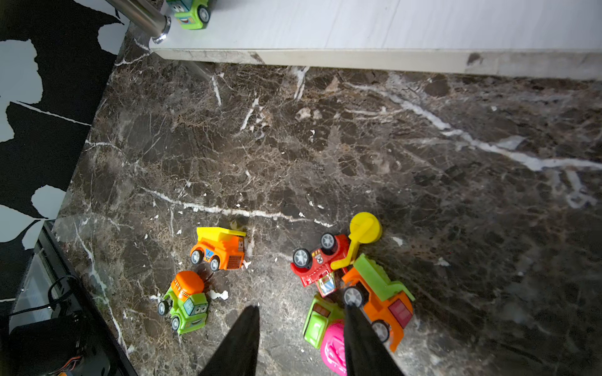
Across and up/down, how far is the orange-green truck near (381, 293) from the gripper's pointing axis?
Right 2.0 inches / down 0.9 inches
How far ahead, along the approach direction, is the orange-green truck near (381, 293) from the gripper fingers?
1.1 inches
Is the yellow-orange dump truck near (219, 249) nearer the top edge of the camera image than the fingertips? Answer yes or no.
Yes
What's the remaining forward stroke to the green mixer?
2.9 inches
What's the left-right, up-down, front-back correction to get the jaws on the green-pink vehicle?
Right 0.6 inches / down 1.9 inches / forward 1.0 inches
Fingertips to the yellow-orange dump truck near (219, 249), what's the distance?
4.8 inches
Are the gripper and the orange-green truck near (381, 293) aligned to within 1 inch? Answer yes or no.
No
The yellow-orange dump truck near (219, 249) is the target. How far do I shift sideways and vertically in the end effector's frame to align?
Left 2.9 inches / down 1.7 inches
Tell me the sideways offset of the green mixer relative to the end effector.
Left 4.2 inches
